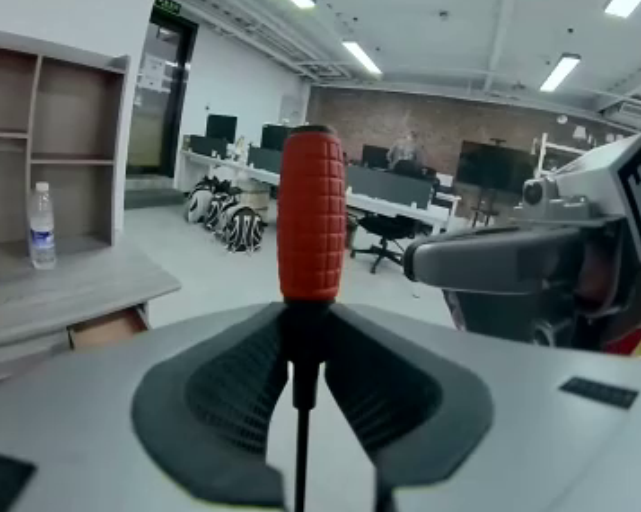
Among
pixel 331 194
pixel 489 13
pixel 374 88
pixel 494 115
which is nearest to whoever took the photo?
pixel 331 194

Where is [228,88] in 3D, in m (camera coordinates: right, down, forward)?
(-1.492, -2.607, 3.608)

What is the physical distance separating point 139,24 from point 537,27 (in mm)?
3480

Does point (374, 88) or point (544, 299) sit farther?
point (374, 88)

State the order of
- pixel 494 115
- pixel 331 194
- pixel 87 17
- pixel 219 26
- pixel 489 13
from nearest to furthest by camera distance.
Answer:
pixel 331 194 → pixel 87 17 → pixel 489 13 → pixel 219 26 → pixel 494 115

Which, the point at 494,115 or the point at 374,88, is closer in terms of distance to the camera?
the point at 494,115

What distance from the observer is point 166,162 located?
339.2 cm

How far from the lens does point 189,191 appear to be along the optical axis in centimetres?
380.3

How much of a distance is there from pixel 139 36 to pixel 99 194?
0.570 metres

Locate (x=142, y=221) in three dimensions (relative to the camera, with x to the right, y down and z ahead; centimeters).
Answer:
(-199.1, -28.6, 270.9)

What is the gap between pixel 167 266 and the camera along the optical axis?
2099 millimetres

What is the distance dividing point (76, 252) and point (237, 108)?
4.139m

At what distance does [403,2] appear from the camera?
6.359ft

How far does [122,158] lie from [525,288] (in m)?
1.106

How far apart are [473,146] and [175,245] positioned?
4532 millimetres

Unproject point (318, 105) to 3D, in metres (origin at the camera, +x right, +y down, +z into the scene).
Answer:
(-0.017, -2.949, 4.758)

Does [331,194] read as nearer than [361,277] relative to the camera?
Yes

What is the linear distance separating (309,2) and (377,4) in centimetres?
97.8

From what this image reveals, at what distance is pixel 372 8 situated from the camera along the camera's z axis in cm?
216.1

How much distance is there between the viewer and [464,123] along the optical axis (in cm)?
389.2

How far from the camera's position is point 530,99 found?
3.306 metres

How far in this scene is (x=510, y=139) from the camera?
3.667 m

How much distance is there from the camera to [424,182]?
85.21 inches
